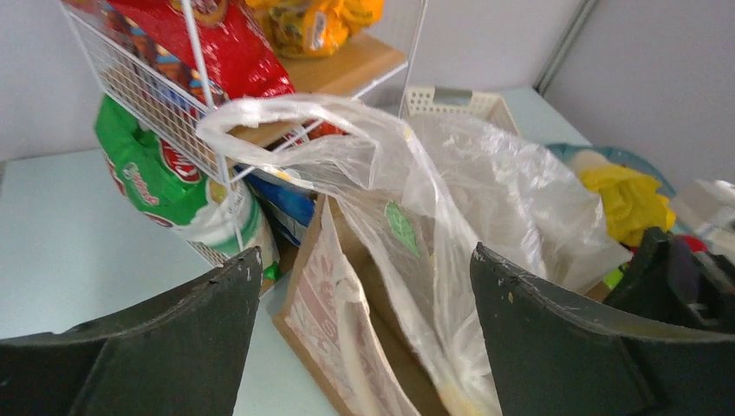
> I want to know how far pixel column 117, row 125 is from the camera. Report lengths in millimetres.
Around 362 mm
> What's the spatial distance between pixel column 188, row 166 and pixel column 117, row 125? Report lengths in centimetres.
Around 10.1 cm
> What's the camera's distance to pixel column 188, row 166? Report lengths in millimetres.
Around 331 mm
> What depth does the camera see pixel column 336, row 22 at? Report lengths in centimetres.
Around 41.5 cm
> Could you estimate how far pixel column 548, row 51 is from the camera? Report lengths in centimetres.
Around 92.1 cm
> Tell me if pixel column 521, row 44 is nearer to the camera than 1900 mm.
Yep
